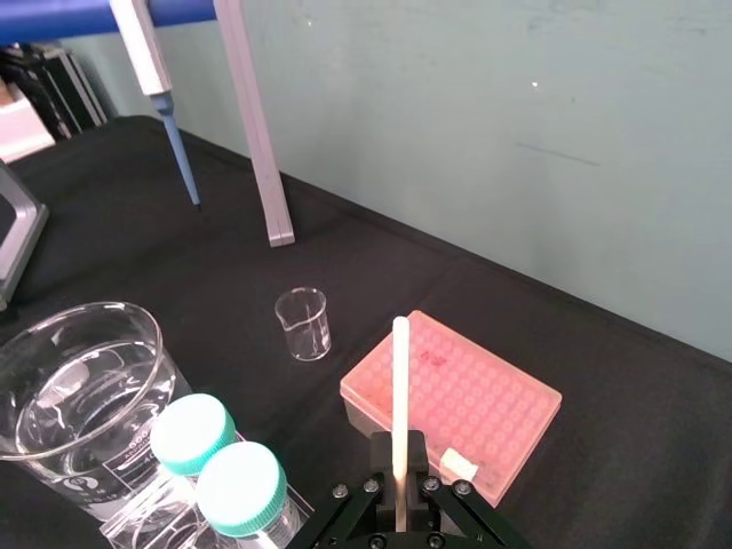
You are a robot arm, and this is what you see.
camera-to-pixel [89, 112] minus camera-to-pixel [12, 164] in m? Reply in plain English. Close to 0.780m.
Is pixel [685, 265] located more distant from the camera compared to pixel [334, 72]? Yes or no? no
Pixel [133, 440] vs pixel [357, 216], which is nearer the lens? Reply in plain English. Pixel [133, 440].
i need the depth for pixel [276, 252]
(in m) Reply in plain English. Depth: 0.472m.
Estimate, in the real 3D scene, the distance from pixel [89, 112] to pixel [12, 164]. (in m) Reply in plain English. Roughly 0.943m.
